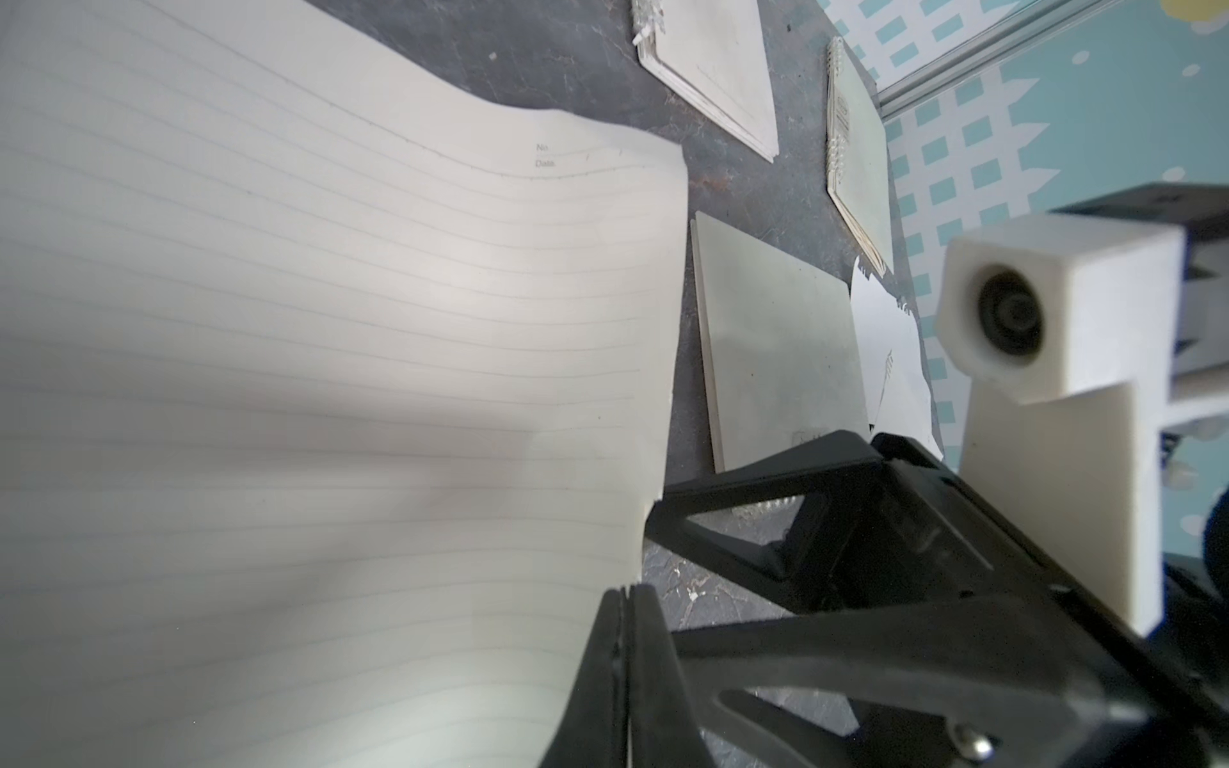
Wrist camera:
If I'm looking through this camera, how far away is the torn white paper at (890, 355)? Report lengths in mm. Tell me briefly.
About 452 mm from the camera.
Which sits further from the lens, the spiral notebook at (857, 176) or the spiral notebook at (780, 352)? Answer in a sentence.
It's the spiral notebook at (857, 176).
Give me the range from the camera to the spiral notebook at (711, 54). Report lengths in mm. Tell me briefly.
Estimated at 268 mm.
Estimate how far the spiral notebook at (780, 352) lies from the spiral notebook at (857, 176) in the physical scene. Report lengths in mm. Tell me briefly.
Just about 285 mm.
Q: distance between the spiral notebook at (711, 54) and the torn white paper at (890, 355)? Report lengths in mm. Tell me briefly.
Around 338 mm, point to point.
